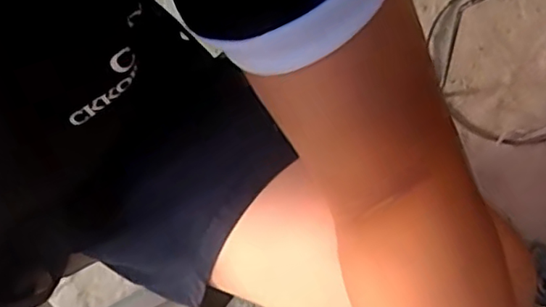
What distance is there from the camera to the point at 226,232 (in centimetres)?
39.9

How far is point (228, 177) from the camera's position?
0.386 metres

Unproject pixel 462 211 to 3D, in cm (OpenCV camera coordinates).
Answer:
(8.7, 2.7, 25.1)

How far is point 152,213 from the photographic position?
0.403m

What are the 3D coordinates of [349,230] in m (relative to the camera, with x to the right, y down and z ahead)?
(0.038, 0.038, 0.278)

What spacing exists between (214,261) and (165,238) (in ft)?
0.119

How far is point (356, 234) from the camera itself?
0.276 m

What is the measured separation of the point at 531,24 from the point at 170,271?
71.6 centimetres

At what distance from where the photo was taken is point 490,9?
2.933 ft

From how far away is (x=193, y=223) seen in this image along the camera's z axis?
1.317ft

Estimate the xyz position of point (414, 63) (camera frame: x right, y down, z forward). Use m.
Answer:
(0.063, -0.040, 0.246)

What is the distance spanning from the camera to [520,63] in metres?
0.841

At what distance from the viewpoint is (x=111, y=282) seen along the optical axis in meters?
0.873

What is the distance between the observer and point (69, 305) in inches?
34.13
